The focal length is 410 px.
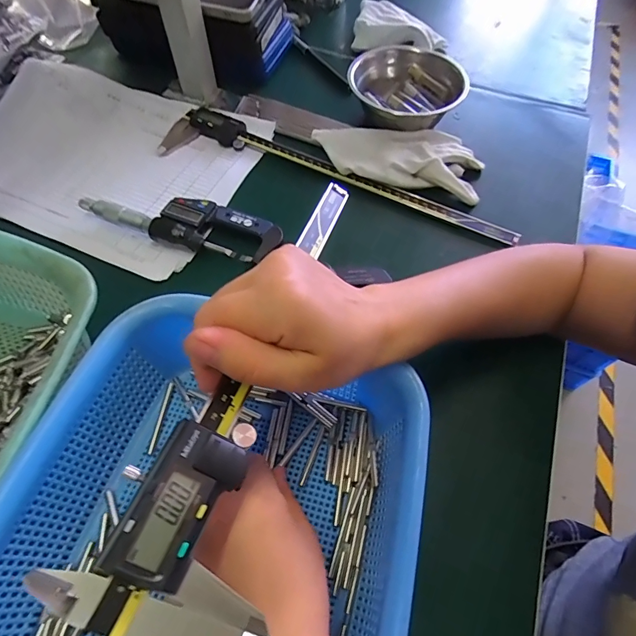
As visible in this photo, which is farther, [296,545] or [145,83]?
[145,83]

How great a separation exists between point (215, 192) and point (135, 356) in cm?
22.0

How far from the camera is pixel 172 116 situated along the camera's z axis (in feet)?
1.560

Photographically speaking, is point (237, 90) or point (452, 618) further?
point (237, 90)

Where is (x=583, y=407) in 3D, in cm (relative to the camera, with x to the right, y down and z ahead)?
(65.9, 22.2, 98.8)

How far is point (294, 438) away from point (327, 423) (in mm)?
26

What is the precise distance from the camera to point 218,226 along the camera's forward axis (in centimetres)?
39.2

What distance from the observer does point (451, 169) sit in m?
0.419

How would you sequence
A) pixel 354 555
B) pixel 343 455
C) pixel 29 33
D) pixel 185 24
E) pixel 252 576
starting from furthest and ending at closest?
pixel 29 33 > pixel 185 24 > pixel 343 455 > pixel 354 555 > pixel 252 576

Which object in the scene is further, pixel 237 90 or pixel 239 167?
pixel 237 90

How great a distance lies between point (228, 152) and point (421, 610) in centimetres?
49.8

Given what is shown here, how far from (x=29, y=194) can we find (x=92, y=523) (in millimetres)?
322

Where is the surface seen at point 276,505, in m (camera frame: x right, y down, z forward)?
(-0.021, 0.095, 0.205)

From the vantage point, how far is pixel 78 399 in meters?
0.248

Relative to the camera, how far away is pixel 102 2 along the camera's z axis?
18.18 inches

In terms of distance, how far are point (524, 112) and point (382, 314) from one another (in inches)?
16.54

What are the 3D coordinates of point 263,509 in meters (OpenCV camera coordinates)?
(-0.027, 0.095, 0.201)

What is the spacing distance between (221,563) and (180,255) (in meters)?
0.272

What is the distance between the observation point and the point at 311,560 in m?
0.206

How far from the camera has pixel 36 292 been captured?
33.9cm

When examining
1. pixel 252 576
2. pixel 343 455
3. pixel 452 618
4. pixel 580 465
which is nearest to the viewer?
pixel 252 576

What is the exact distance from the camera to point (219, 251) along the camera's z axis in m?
0.375

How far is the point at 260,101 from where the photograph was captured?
48.7cm
